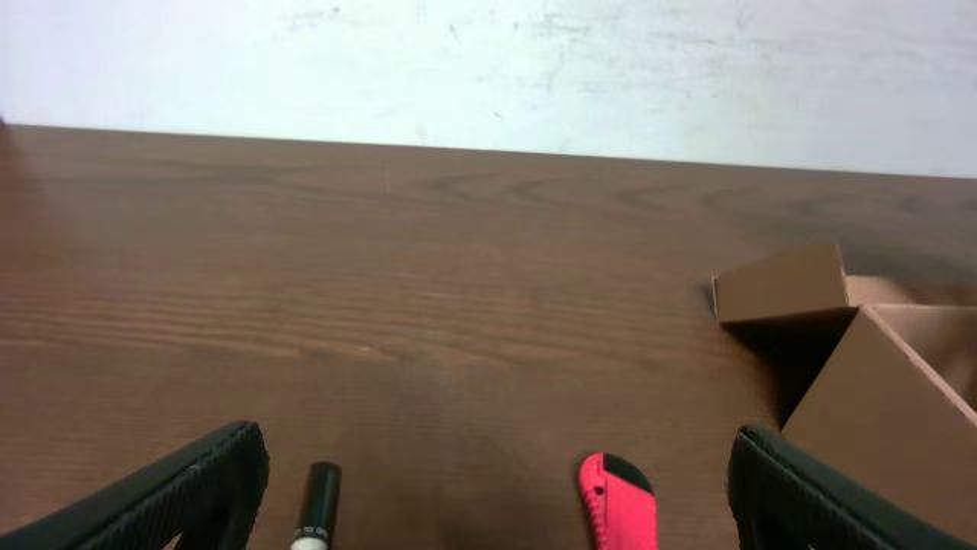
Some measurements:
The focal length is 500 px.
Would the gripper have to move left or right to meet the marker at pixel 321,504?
That's left.
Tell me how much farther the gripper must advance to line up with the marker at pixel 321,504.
Around 8.9 cm to go.
